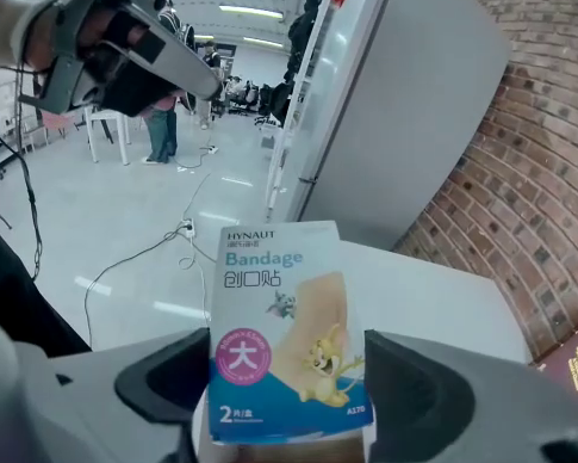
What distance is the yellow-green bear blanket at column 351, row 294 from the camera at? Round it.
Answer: No yellow-green bear blanket in view, so I can't say.
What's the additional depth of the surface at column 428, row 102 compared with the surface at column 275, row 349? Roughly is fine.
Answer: About 315 millimeters
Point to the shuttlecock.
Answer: I can't answer that: there isn't a shuttlecock in the photo.
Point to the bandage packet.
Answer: column 286, row 333
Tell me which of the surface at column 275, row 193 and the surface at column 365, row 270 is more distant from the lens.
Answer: The surface at column 275, row 193
